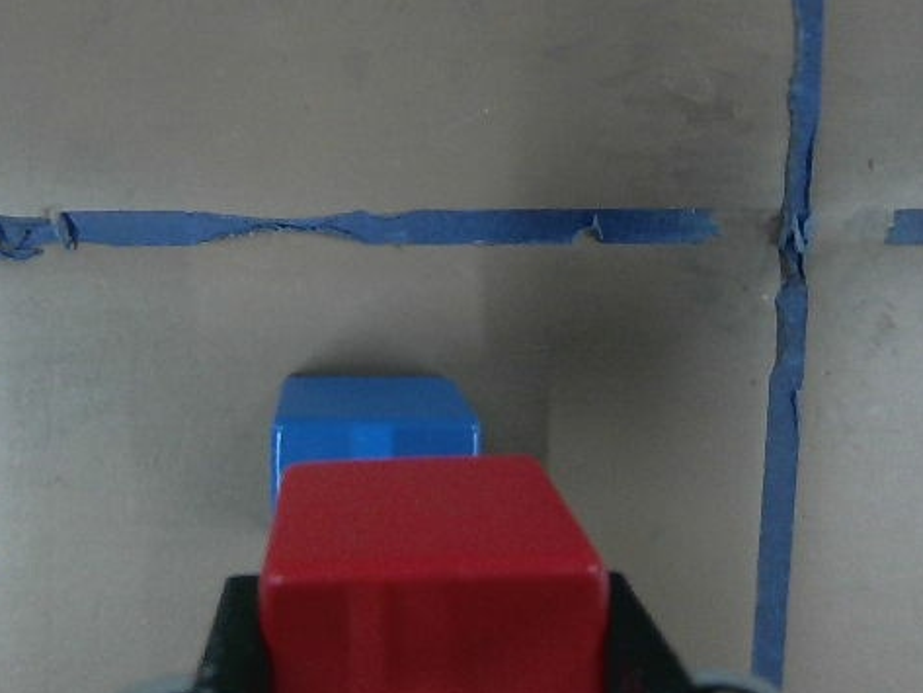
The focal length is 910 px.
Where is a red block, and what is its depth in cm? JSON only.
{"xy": [434, 600], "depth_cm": 12.9}
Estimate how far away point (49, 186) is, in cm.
25.2
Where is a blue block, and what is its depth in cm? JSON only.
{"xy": [328, 418], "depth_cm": 21.9}
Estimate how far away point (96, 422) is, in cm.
26.2
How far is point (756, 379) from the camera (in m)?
0.265
